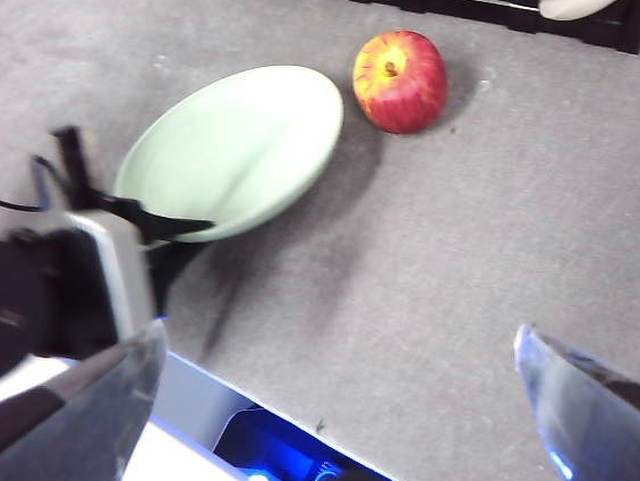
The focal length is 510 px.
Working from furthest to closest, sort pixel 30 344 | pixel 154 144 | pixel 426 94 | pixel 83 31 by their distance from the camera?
1. pixel 83 31
2. pixel 154 144
3. pixel 426 94
4. pixel 30 344

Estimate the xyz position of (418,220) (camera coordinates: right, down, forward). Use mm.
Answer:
(76, -15, 391)

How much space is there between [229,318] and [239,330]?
0.047 ft

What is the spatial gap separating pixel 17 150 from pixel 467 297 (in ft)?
1.622

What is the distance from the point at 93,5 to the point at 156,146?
27.8 centimetres

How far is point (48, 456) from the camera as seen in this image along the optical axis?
0.286 feet

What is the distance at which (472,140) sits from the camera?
15.68 inches

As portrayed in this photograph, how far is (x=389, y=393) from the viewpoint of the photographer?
356 millimetres

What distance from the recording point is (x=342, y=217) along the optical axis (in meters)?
0.413

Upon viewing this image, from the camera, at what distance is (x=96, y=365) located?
10.6cm

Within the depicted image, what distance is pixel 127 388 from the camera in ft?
0.361

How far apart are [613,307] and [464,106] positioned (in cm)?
19.0

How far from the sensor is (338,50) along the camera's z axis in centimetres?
47.1

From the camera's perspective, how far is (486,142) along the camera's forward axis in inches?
15.51

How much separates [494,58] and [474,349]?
0.238 m

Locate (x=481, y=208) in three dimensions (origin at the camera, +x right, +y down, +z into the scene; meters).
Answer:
(0.121, -0.024, 0.377)

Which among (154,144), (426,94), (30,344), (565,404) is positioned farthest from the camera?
(154,144)

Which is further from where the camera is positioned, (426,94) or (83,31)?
(83,31)

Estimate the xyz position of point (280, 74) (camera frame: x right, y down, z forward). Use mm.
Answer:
(-34, -144, 447)

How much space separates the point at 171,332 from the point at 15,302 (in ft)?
0.556

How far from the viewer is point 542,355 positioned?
0.117m

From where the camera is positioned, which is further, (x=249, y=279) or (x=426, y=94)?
(x=249, y=279)

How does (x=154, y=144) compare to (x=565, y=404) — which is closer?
(x=565, y=404)
